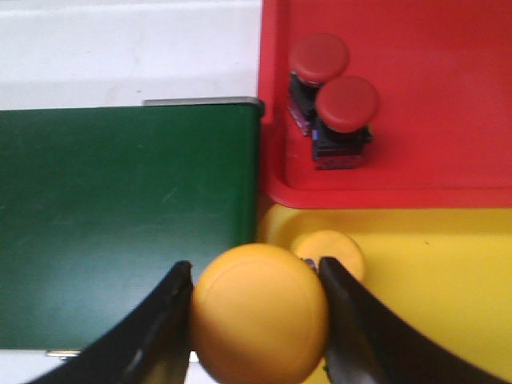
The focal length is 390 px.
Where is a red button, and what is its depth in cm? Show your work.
Location: (318, 56)
Edges: (290, 58), (349, 58)
Apparent size = 349 - 290 = 59 px
Actual size: about 3.8 cm
Depth = focal length * actual size / apparent size = 390 * 3.8 / 59 = 25.1 cm
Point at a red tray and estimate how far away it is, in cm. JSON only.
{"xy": [436, 58], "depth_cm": 33.8}
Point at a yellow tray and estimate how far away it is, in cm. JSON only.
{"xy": [440, 263], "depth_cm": 27.5}
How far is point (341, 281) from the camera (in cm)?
9.6
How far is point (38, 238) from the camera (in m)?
0.23
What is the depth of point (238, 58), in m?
0.36
